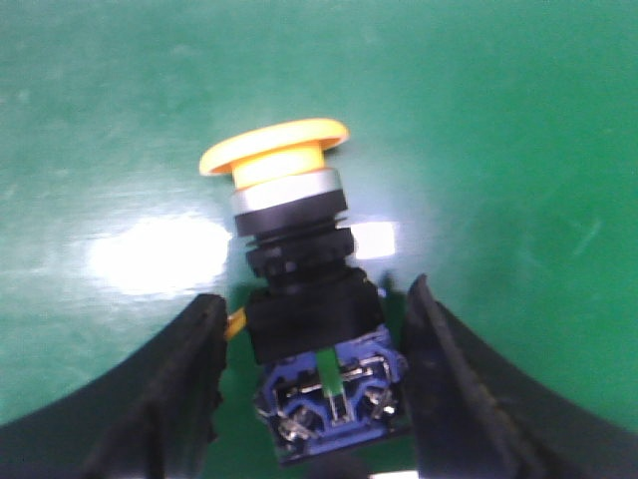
Between the surface at (140, 269) and the surface at (608, 329), how far is it? (Unit: m) Digits only.
0.143

How far off is the surface at (562, 228) from whoever took this picture? (Unit: m) Digits only.
0.152

Next: the surface at (486, 421) or the surface at (441, 21), which is closer to the camera?
surface at (486, 421)

